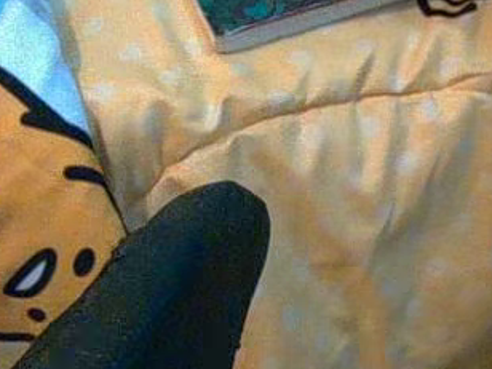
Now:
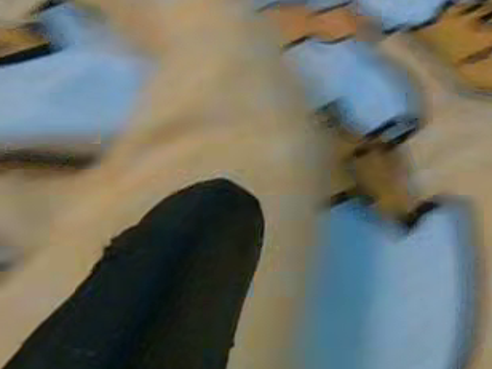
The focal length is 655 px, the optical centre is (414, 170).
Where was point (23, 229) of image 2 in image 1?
out of view
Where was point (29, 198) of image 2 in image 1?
out of view
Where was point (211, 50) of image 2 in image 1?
out of view
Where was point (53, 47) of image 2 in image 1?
out of view
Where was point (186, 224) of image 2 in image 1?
on the gripper
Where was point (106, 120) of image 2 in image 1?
out of view
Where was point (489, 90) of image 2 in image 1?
out of view
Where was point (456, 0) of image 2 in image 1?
out of view
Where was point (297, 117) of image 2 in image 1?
out of view
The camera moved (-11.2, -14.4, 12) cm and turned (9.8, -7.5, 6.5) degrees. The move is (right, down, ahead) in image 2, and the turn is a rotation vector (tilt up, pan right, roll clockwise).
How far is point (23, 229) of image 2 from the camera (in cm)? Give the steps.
Match in image 1: out of view, so can't triangulate
Depth by eye ≈ 28.4 cm
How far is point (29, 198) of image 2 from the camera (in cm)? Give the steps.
Match in image 1: out of view, so can't triangulate
Depth by eye ≈ 29.7 cm
